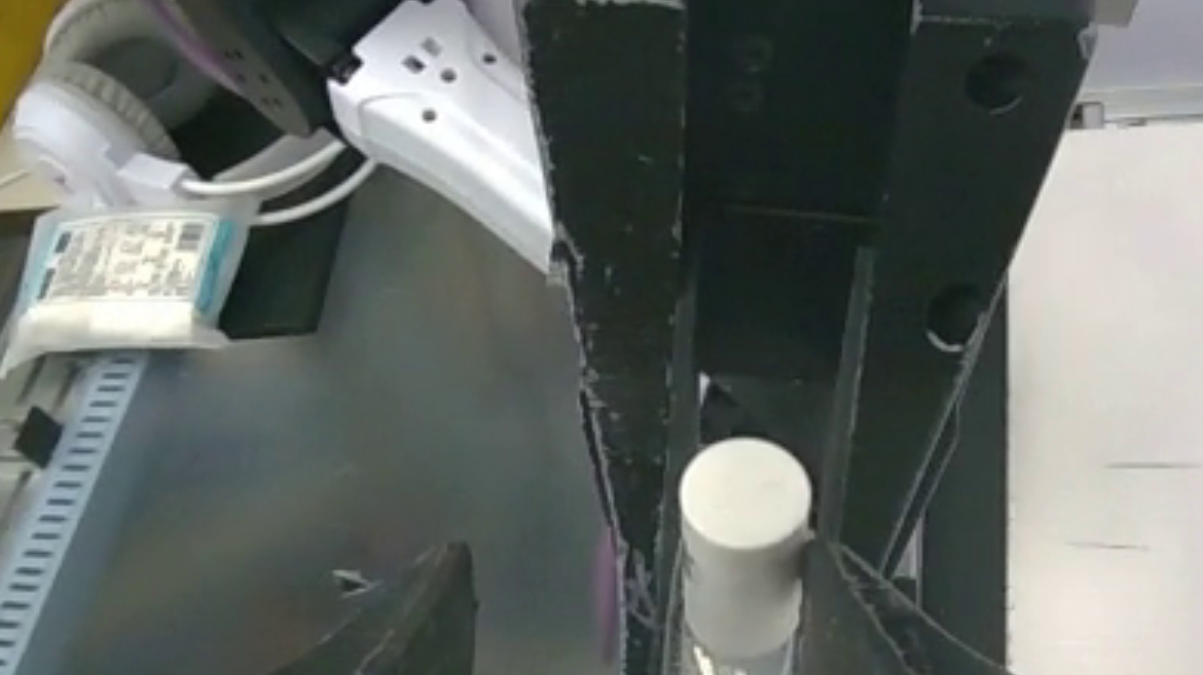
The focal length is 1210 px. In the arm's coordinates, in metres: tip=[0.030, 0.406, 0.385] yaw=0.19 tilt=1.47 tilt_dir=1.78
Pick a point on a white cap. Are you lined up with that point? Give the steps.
White cap: pixel (744, 488)
Spot straight below the gripper: (672, 641)
Offset right in the picture: about 0.016 m
Offset up in the picture: about 0.007 m
Picture right, in the arm's axes = (cos(yaw), sin(yaw)) = (cos(0.19), sin(0.19)) = (0.982, 0.189)
Picture up, in the arm's axes = (-sin(yaw), cos(yaw)) = (-0.189, 0.982)
Move = offset right * picture right + offset up * picture up = 0.016 * (0.982, 0.189) + 0.007 * (-0.189, 0.982) = (0.014, 0.010) m
New position = tip + move = (0.030, 0.406) + (0.014, 0.010) = (0.044, 0.416) m
Distance to move = sqrt(0.014^2 + 0.010^2) = 0.017 m
Lined up (within 0.02 m)? 0.017 < 0.02, so yes
